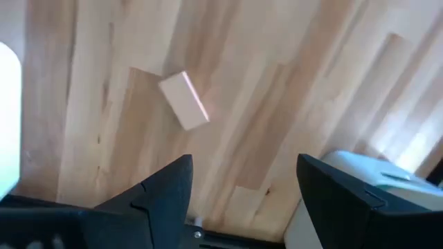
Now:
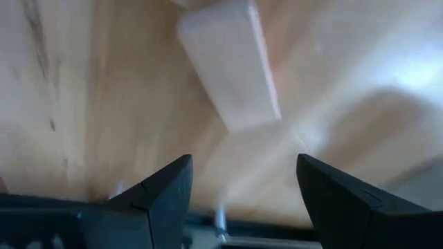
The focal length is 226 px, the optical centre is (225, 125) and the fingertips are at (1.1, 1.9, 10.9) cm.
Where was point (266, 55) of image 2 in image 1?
[195, 92]
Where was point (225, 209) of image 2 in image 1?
[202, 217]
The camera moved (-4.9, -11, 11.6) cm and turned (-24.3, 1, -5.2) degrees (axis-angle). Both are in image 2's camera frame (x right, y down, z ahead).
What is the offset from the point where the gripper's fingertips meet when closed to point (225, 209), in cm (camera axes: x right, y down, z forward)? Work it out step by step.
In image 1: (202, 217)
Lens distortion: small
Without the rotation = (202, 217) rotated by (24.3, -1, 5.2) degrees = (196, 114)
Disparity in y = 114 − 209 = -95 px
Pixels from centre = 114 − 125 = -11 px
Depth = (focal length × move down − pixels from centre × move ahead) ÷ disparity = (226 × (-11) − (-11) × 11.6) ÷ (-95) = (-2486 − (-127.6)) ÷ (-95) = -2358.4 ÷ (-95) = 24.8 cm
Right of the camera ≈ 0.1 cm
Down from the camera ≈ 9.4 cm
Offset = (right, down, depth) − fingertips = (0.1, 9.4, 24.8) − (1.1, 1.9, 10.9) = (-1.0, 7.5, 13.9) cm
Between the fingers? no
